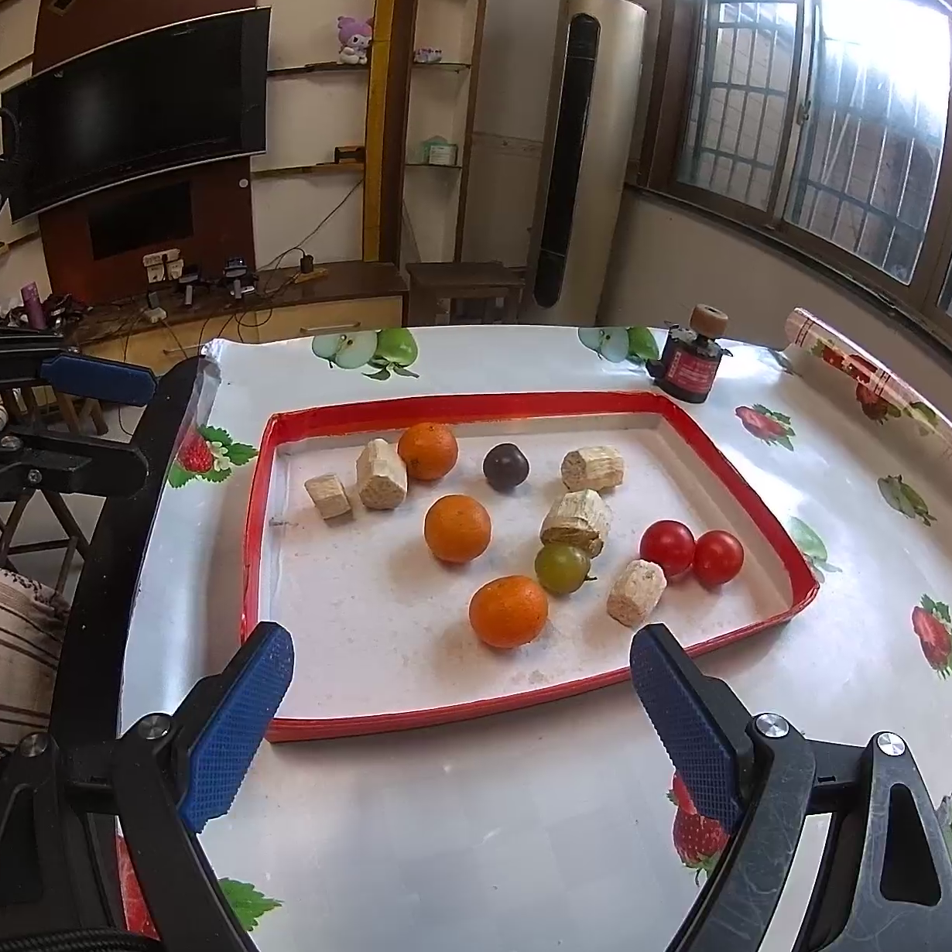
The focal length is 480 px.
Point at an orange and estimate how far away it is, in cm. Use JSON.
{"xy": [508, 612], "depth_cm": 19.6}
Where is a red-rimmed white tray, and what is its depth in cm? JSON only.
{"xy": [375, 615], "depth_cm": 22.1}
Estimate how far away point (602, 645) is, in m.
0.22
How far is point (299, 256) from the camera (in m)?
1.86
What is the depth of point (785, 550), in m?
0.24
